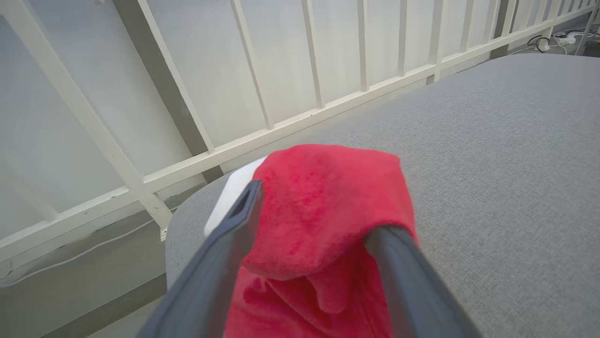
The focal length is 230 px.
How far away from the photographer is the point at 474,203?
20.8 cm

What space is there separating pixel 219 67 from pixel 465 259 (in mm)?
801

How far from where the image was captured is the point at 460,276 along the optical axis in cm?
16.5

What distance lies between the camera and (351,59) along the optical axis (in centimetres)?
83.3

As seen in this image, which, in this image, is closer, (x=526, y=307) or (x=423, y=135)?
(x=526, y=307)

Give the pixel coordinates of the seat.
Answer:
(492,165)

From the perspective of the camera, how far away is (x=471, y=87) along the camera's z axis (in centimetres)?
37.7

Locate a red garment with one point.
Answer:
(328,188)

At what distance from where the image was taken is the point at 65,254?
1.984 ft

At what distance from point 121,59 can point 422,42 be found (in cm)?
113.1

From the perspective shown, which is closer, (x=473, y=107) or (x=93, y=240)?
(x=473, y=107)

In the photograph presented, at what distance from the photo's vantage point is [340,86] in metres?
0.86

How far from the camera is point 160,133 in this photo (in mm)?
778

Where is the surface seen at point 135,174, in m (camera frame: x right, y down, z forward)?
(-0.434, 0.016, 0.598)

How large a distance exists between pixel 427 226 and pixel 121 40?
2.873 ft

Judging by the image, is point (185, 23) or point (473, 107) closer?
point (473, 107)

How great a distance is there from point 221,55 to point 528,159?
2.606ft

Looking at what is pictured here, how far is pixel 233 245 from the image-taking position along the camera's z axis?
0.252 ft

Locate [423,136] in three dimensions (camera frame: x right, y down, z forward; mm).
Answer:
(159, -41, 292)
